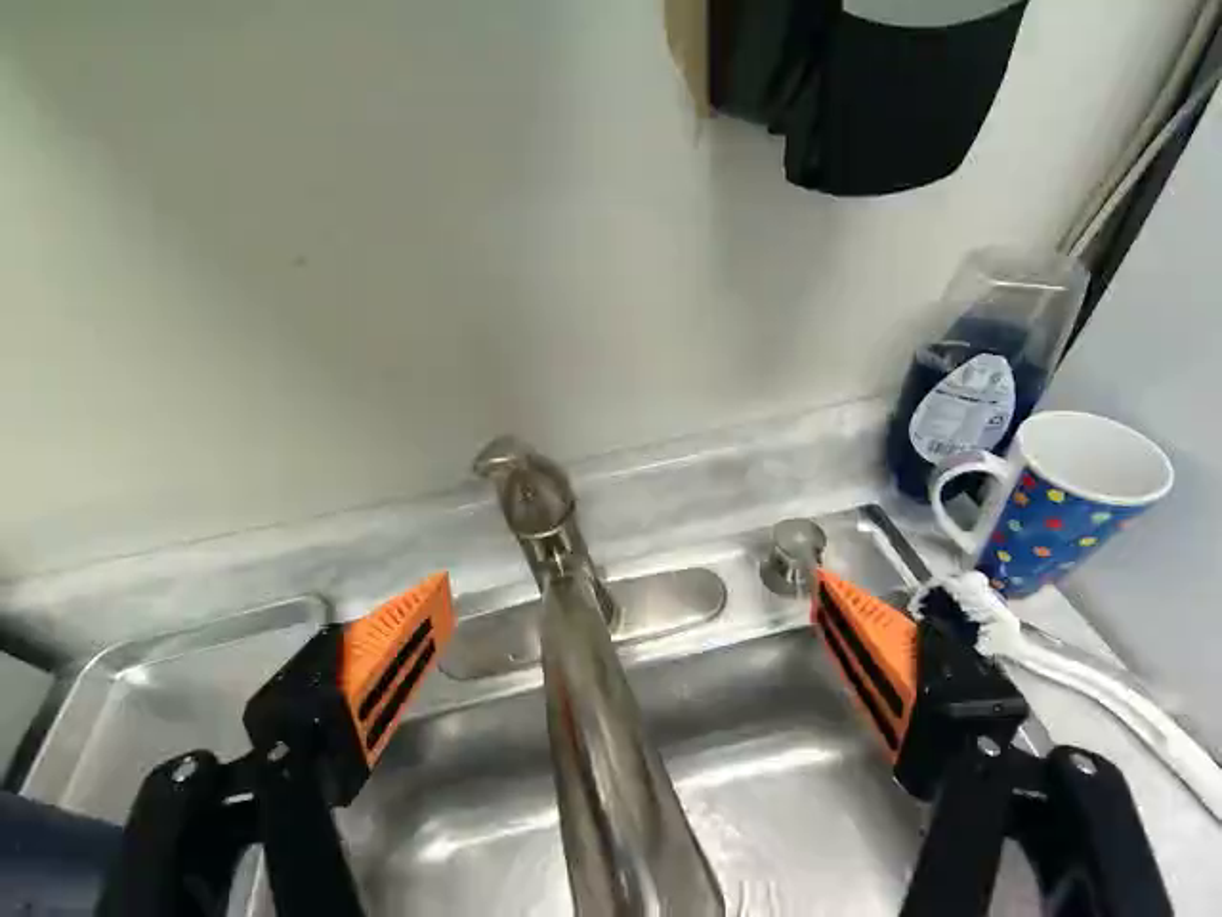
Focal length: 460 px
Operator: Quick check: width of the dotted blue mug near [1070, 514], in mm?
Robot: 97 mm.
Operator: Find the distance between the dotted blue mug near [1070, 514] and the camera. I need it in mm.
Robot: 300 mm.
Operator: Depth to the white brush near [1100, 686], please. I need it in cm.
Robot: 31.6 cm.
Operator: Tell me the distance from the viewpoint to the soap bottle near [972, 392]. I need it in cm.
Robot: 34.1 cm.
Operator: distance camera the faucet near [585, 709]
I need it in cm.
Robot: 17.3 cm.
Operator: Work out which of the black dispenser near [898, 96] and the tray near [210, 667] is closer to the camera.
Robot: The black dispenser.
